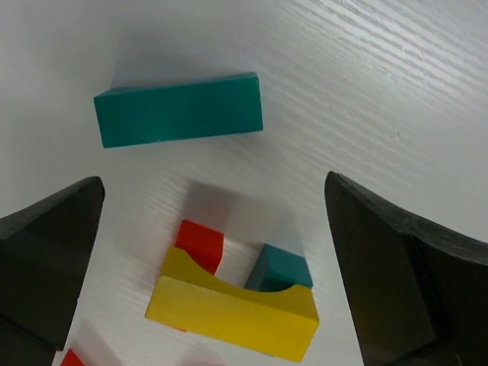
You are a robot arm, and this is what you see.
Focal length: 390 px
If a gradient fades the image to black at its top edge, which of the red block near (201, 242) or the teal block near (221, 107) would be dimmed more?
the teal block
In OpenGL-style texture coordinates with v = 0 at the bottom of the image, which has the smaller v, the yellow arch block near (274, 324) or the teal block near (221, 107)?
the yellow arch block
